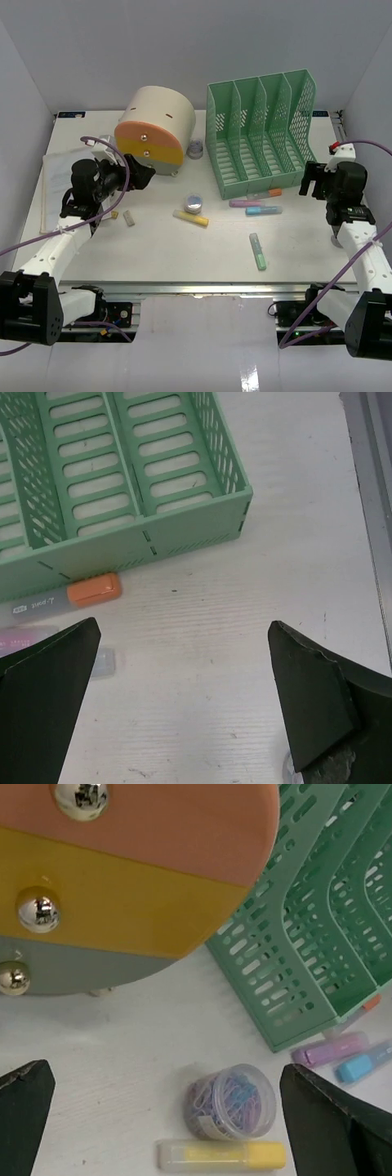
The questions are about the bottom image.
From the viewpoint of this photo, the yellow highlighter at pixel (222, 1154) is 0.348m away.
To line the gripper up with the yellow highlighter at pixel (222, 1154), it needs to move 0.040m right.
